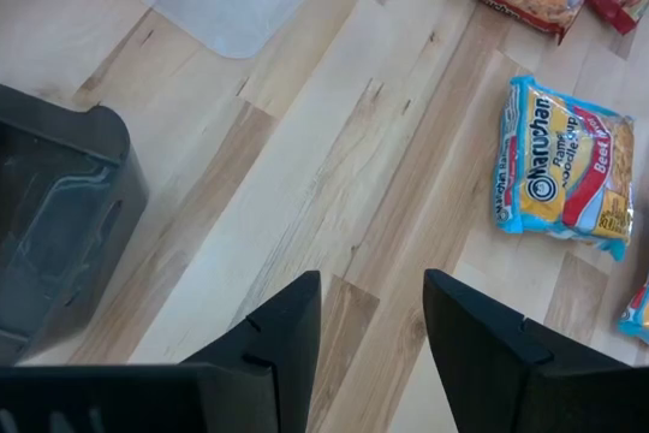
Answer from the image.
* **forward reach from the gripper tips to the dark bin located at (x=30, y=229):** 135 mm
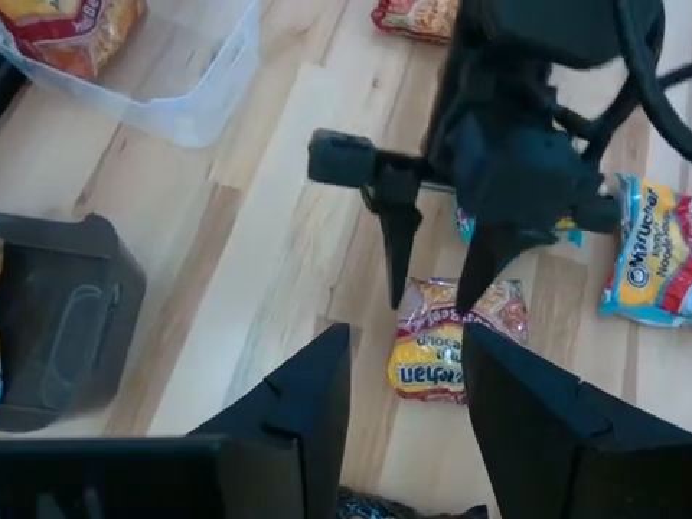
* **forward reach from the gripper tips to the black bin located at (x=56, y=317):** 229 mm
